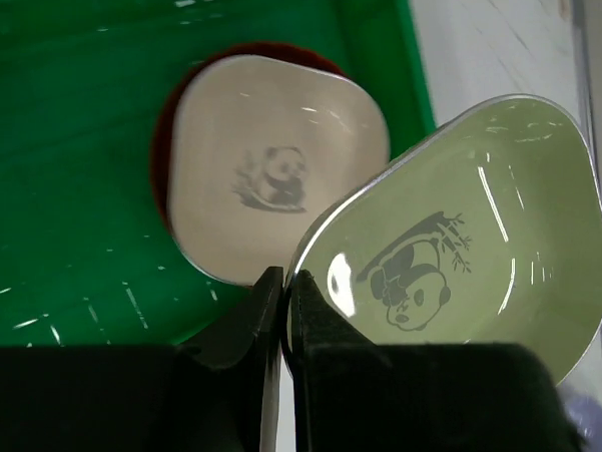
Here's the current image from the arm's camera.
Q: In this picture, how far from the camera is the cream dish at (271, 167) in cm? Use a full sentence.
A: The cream dish at (271, 167) is at a depth of 28.3 centimeters.
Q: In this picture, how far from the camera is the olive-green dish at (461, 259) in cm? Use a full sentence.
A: The olive-green dish at (461, 259) is at a depth of 15.8 centimeters.
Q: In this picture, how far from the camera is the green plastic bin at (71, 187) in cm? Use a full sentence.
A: The green plastic bin at (71, 187) is at a depth of 25.6 centimeters.
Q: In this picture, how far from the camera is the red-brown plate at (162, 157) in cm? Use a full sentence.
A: The red-brown plate at (162, 157) is at a depth of 24.4 centimeters.
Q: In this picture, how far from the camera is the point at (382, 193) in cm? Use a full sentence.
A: The point at (382, 193) is at a depth of 13.8 centimeters.
